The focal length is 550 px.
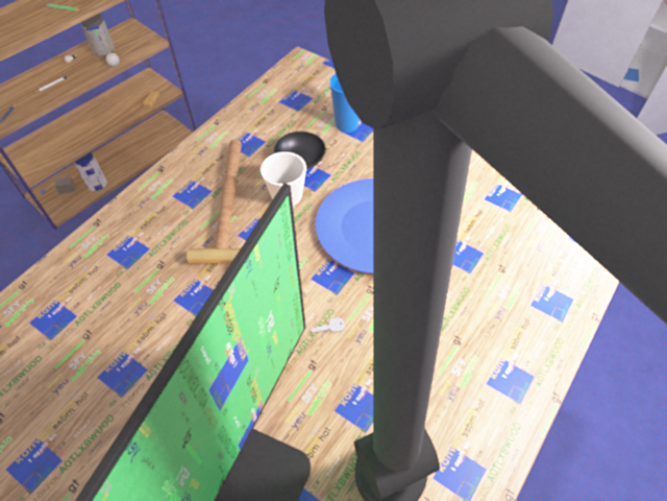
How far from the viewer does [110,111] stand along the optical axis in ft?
6.489

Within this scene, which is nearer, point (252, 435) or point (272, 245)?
point (272, 245)

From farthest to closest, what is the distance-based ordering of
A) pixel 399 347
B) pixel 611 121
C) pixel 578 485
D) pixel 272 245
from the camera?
pixel 578 485, pixel 272 245, pixel 399 347, pixel 611 121

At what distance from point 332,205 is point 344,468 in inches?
18.93

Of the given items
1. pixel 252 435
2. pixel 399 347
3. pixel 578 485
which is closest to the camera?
pixel 399 347

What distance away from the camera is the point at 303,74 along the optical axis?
1308 millimetres

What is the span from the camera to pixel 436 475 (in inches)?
30.95

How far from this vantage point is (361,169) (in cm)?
113.0

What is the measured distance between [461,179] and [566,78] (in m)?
0.090

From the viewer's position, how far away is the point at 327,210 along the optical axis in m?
1.052

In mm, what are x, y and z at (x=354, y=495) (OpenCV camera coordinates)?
(30, 342, 772)

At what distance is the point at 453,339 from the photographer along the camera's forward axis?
0.908m

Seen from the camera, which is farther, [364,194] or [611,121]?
[364,194]

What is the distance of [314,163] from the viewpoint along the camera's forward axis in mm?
1131

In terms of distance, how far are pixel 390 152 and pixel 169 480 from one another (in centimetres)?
39.3

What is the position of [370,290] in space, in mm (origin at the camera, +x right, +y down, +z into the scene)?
(65, 70, 963)

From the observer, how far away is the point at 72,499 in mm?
772

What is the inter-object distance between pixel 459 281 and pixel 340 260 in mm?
213

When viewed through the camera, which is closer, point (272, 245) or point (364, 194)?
point (272, 245)

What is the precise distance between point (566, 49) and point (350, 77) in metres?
2.498

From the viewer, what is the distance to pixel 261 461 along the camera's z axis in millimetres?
790

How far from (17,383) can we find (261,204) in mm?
512

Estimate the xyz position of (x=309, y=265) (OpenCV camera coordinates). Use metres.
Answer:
(-0.044, 0.027, 0.995)
